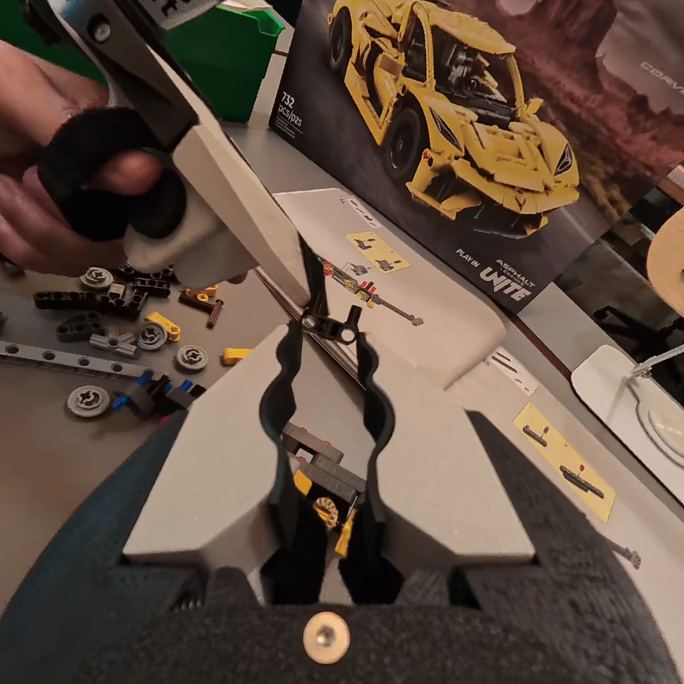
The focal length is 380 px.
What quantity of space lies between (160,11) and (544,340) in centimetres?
43.9

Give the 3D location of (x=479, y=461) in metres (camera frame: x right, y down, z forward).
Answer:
(0.029, 0.026, 0.079)

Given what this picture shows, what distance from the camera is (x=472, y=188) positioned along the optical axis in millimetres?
419

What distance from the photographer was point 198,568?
5.9cm

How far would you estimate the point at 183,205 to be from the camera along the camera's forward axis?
5.59 inches

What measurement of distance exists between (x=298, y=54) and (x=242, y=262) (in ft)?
1.255

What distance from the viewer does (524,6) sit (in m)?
0.344

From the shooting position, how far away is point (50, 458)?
174 millimetres

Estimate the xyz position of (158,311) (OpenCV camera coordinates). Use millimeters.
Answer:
(-123, -18, 256)

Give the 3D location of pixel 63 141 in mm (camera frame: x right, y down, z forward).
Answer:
(-94, -66, 134)

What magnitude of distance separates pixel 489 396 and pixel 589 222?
200 millimetres

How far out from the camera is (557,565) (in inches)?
2.33

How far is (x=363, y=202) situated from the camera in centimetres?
48.2

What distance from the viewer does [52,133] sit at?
14.7 centimetres

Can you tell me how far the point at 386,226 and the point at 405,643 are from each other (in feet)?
1.509

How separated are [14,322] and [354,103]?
0.387 m

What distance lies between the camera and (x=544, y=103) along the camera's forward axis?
362 millimetres
